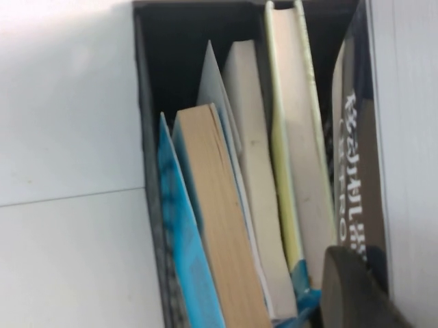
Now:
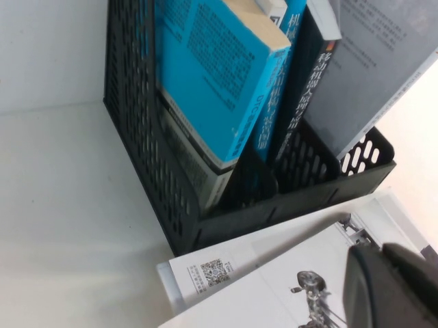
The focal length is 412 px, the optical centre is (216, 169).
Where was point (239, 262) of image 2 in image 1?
out of view
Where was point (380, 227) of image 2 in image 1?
out of view
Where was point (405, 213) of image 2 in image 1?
out of view
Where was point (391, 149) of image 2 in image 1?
out of view
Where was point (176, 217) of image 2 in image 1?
out of view
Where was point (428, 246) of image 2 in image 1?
out of view
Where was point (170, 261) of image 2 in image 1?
out of view
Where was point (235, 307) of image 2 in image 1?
out of view
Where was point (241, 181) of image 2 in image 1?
out of view
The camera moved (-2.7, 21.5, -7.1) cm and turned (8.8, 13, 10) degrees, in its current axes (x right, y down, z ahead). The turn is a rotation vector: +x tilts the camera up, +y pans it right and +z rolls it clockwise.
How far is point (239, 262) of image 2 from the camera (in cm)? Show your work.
In image 1: out of view, so can't triangulate
Estimated depth ≈ 39.5 cm
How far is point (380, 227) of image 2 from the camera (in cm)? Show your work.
In image 1: out of view, so can't triangulate
Estimated depth ≈ 43.5 cm
